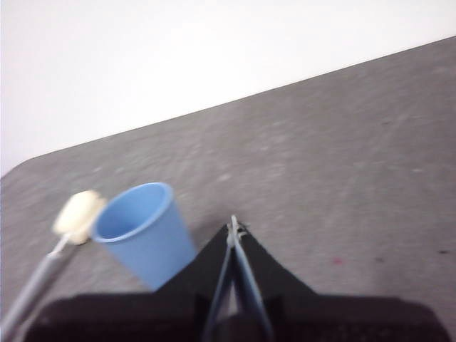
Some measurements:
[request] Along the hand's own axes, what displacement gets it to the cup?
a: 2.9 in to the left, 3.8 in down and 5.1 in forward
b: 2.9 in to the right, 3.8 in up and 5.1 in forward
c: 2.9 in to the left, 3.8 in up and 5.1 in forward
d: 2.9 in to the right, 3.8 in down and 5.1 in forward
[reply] a
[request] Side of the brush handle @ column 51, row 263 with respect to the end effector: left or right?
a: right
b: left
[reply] b
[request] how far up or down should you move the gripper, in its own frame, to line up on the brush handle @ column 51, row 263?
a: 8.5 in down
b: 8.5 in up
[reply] a
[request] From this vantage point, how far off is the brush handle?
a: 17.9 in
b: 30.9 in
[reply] a
